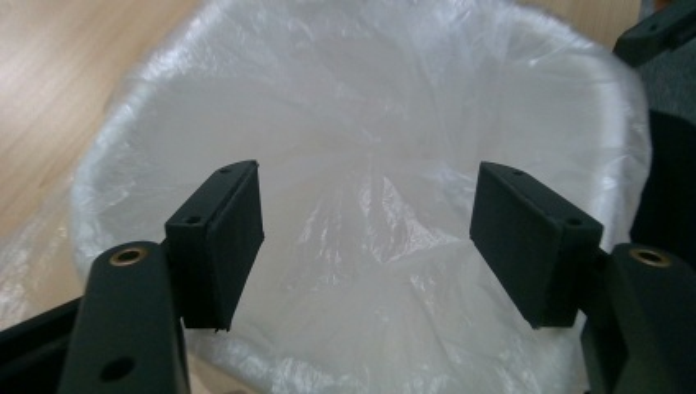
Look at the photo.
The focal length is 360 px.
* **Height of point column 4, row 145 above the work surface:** 0.0 inches.
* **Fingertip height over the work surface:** 5.4 inches.
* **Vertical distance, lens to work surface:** 9.3 inches.
